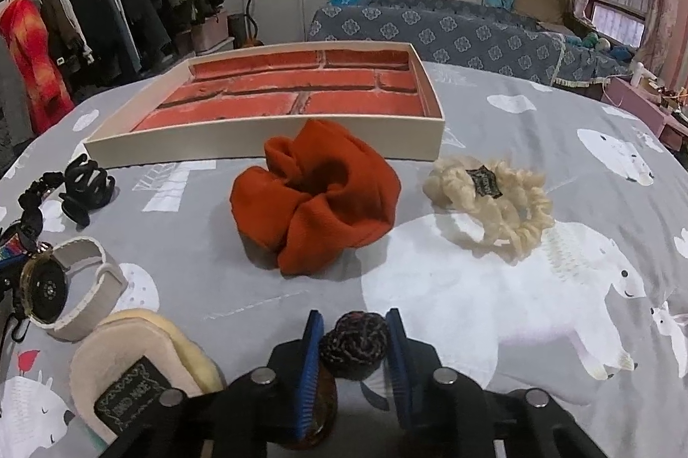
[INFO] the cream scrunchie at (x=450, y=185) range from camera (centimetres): 15.5
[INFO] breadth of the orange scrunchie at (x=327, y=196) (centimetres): 6.5
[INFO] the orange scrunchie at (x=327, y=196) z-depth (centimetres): 13.1
